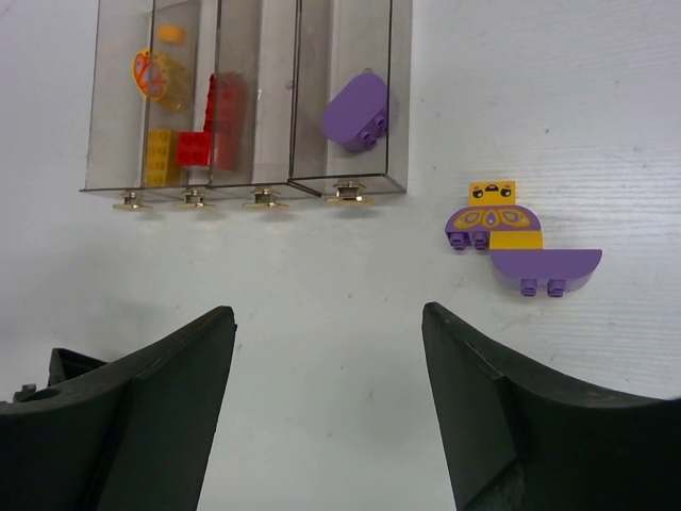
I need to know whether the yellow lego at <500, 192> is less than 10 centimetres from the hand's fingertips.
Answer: no
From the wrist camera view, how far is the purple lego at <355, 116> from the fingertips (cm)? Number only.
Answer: 23.3
